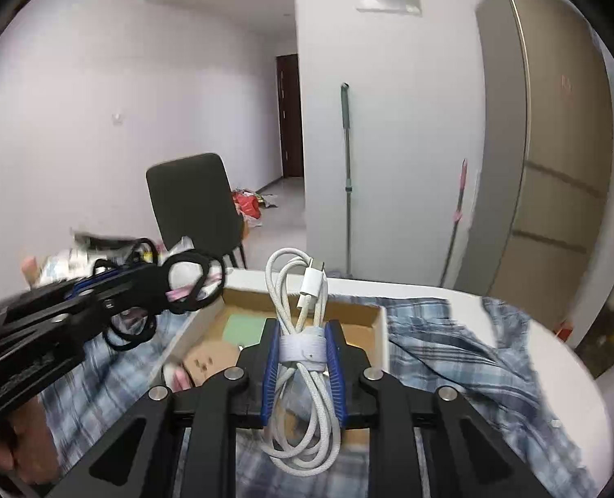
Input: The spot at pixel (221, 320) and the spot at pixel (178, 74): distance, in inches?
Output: Straight line: 89.5 inches.
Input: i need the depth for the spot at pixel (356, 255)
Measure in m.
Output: 1.470 meters or so.
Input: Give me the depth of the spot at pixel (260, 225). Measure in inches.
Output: 99.4 inches or so.
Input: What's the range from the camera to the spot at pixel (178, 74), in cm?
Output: That's 156.5 centimeters.
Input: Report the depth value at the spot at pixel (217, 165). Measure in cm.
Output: 96.0 centimeters, roughly.
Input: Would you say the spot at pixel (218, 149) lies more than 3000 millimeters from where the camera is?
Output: no
